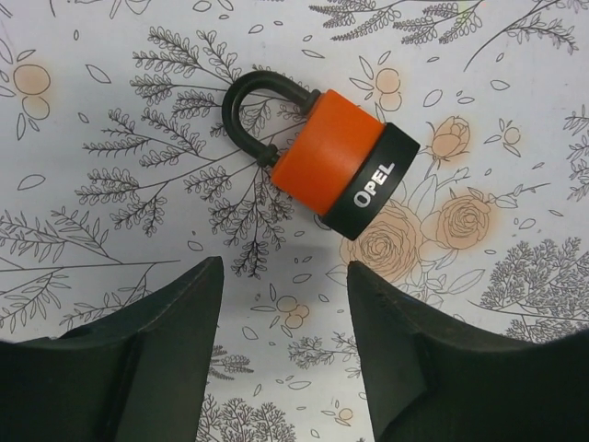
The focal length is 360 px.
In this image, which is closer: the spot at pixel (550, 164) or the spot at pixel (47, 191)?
the spot at pixel (47, 191)
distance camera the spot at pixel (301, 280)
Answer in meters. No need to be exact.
0.17 metres
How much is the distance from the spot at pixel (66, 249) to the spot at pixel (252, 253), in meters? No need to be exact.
0.08 metres
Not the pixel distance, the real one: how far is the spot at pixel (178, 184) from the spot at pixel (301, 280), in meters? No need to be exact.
0.07 metres
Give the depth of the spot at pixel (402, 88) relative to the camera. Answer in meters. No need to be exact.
0.15 metres
